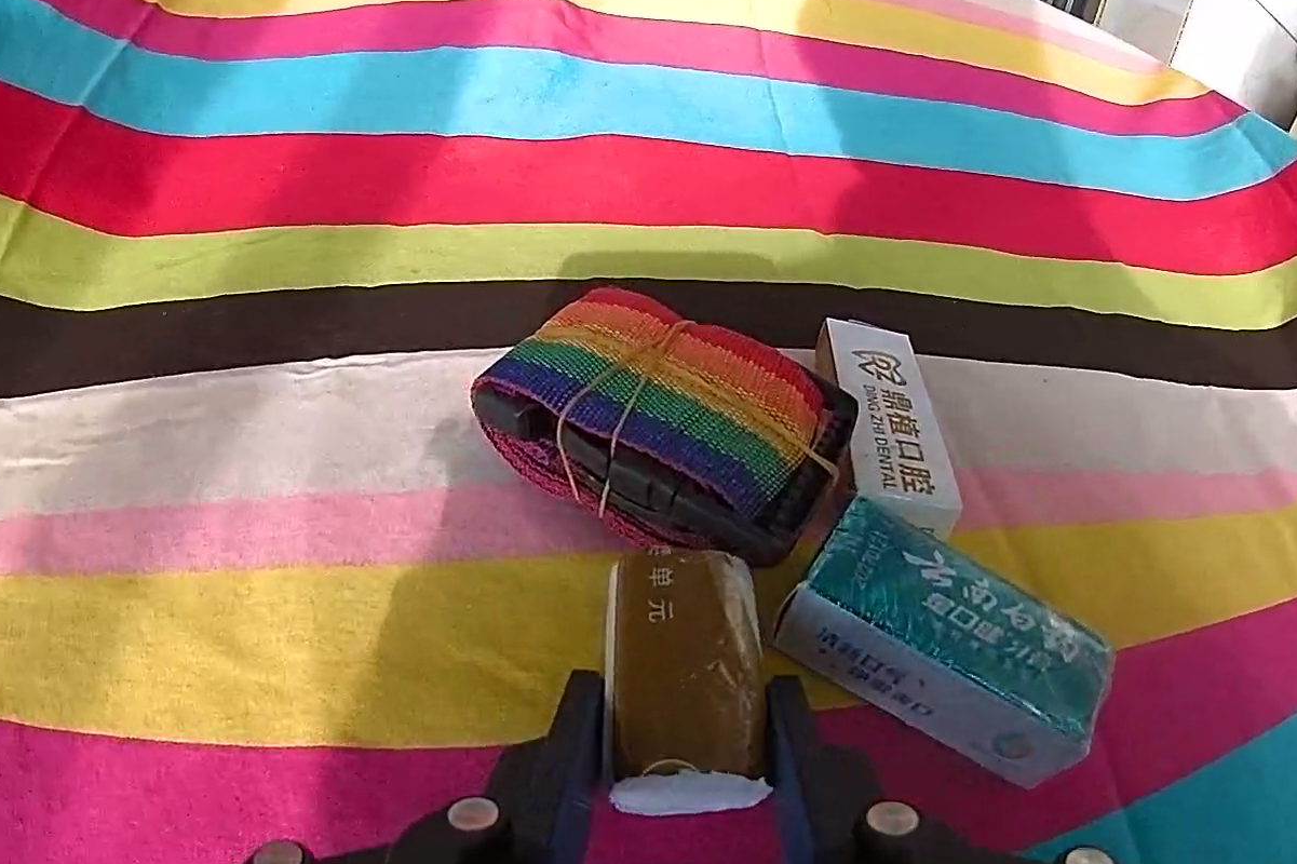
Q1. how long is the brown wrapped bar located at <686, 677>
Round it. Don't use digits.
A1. Five centimetres

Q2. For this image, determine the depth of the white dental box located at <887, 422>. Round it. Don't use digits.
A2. Seventeen centimetres

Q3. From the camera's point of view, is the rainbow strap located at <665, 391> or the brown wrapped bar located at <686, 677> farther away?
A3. The rainbow strap

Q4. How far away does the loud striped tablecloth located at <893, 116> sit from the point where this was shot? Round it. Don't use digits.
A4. Thirty-one centimetres

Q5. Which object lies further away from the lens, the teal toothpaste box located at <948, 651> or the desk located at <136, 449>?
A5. The desk

